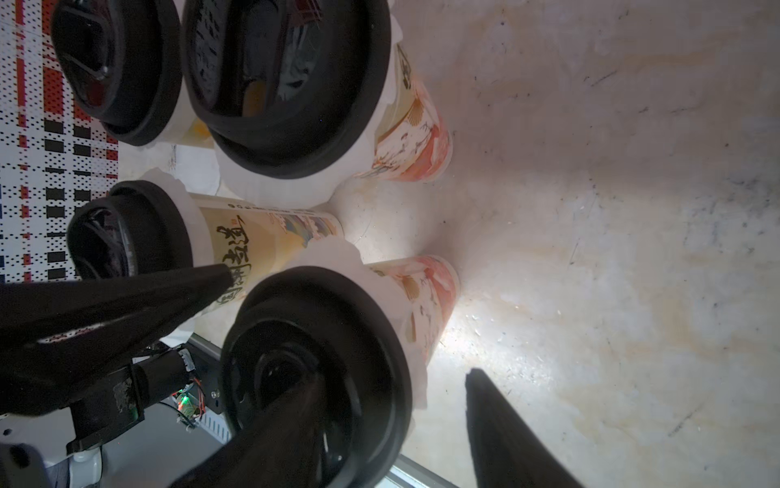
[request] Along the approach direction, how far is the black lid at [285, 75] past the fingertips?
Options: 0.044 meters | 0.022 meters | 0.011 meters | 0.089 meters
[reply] 0.044 meters
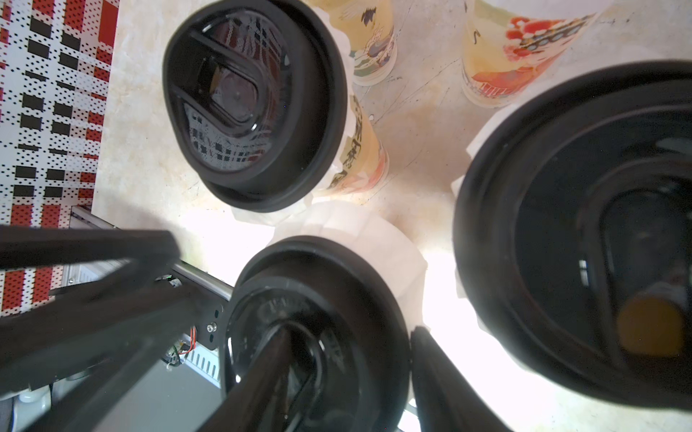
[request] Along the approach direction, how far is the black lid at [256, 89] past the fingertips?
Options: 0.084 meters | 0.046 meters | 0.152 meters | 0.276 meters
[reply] 0.046 meters
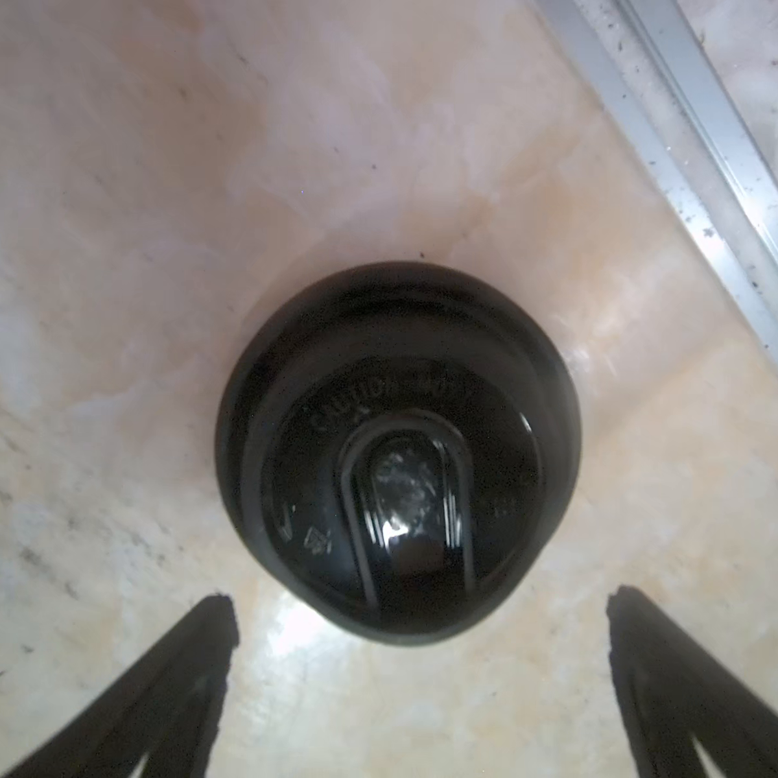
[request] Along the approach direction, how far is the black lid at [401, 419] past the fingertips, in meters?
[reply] 0.018 meters.
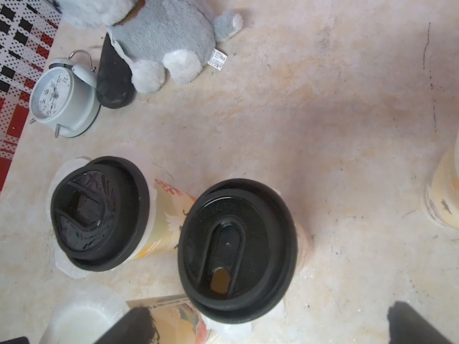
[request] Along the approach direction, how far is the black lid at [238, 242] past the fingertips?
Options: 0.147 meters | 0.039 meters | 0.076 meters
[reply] 0.076 meters
